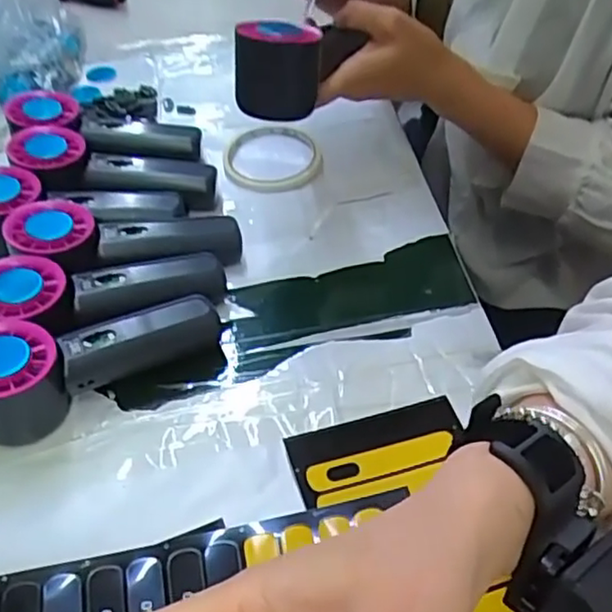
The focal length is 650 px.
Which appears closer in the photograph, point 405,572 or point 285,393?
point 405,572

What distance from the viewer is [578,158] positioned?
0.503 metres

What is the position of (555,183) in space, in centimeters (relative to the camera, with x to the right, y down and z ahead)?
(19.8, -9.7, 52.0)

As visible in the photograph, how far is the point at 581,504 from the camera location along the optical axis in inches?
10.30

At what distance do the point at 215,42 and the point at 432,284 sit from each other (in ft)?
1.190

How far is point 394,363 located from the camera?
425 mm

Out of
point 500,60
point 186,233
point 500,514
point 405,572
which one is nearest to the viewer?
point 405,572

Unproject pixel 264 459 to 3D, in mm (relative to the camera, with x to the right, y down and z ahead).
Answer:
(-25, 91, 380)

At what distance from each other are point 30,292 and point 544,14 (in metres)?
0.414

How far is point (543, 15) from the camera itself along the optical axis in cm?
49.8

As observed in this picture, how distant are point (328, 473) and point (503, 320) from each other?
36.7 cm

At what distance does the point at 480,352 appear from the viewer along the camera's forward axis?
433mm

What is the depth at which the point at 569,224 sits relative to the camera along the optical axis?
53.7cm

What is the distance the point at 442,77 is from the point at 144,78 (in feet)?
1.133

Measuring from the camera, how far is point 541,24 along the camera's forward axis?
50.4 cm

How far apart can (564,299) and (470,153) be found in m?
0.203

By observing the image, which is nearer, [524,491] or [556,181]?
[524,491]

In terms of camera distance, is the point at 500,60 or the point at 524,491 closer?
the point at 524,491

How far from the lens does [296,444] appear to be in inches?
14.93

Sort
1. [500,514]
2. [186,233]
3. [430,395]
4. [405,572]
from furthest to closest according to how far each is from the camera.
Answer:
[186,233], [430,395], [500,514], [405,572]

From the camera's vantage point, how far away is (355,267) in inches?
19.58

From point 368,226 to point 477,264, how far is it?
186 mm

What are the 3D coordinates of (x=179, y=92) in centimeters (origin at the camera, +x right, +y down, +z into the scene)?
(-12.4, -20.9, 65.9)
